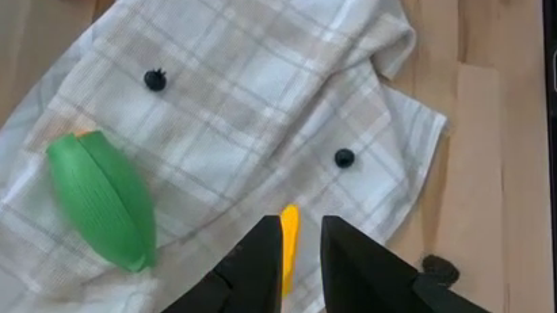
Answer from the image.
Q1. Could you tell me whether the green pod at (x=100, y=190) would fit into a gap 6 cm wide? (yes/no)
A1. yes

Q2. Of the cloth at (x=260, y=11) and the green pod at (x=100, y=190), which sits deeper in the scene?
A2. cloth

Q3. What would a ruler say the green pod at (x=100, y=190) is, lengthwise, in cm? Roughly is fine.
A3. 9

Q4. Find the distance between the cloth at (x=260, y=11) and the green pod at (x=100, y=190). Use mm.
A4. 183

